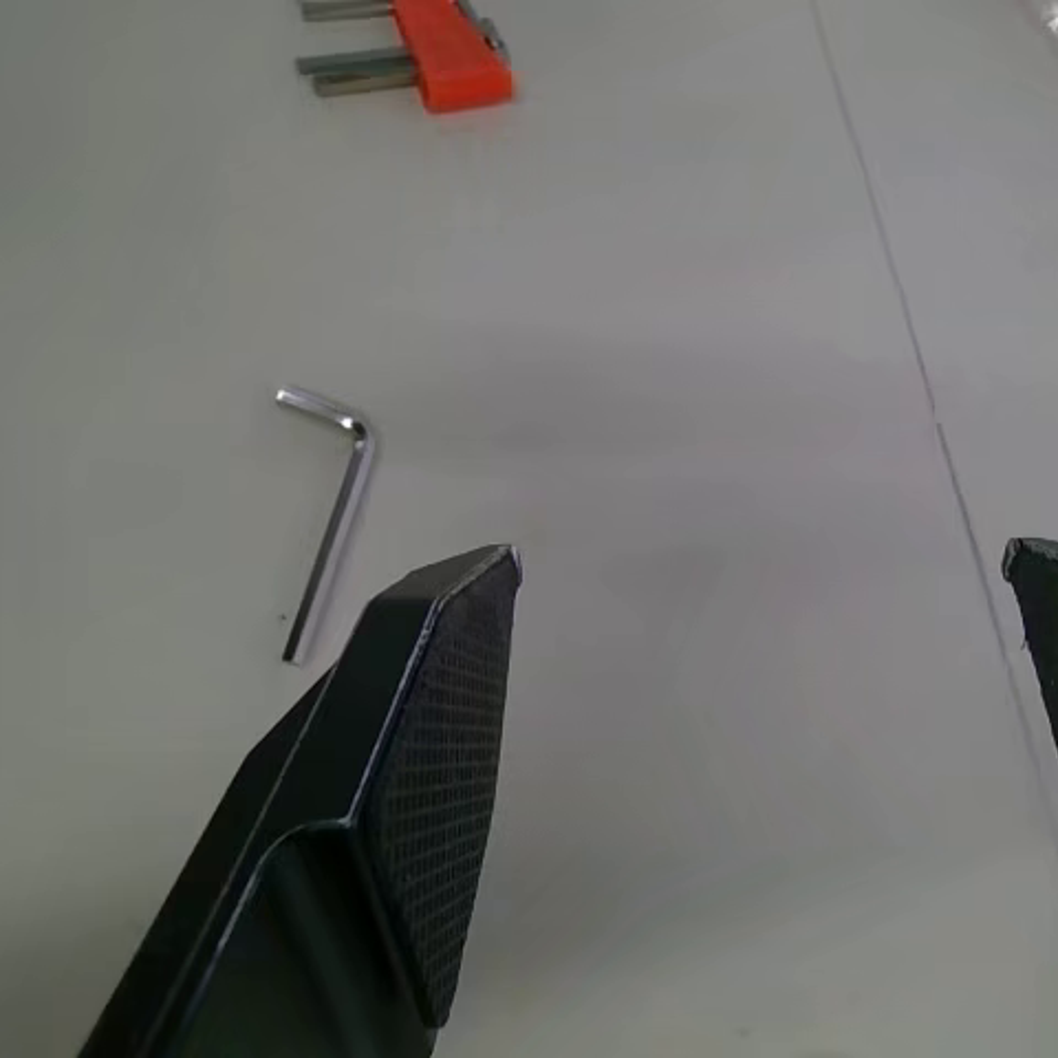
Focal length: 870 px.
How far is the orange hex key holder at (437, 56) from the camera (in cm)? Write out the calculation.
True size ≈ 6.1 cm
Opposite edges: (316, 56), (508, 56)
Size in the image = 508 - 316 = 192 px
Distance = focal length · true size / size in the image = 870 · 6.1 / 192 = 27.6 cm
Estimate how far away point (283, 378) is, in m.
0.233
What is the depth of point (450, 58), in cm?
28.1
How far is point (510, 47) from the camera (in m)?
0.310
